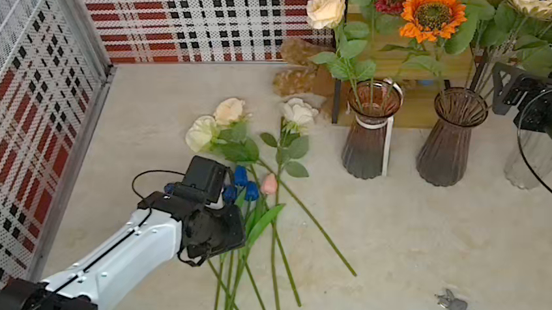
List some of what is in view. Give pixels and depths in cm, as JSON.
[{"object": "pink glass vase", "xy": [373, 103], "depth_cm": 93.5}, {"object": "small grey figurine keychain", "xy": [457, 307], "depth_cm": 83.5}, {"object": "dark ribbed glass vase", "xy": [442, 159], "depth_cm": 95.7}, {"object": "wooden two-tier shelf", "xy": [410, 25], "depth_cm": 70.6}]
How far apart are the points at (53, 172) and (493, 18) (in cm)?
95.7
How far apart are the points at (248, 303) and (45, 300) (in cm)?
46.1
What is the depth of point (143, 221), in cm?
58.9
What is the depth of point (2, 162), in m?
0.886
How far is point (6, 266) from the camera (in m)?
0.889
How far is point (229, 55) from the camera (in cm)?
129.2
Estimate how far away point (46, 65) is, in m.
1.041
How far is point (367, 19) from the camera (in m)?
0.854
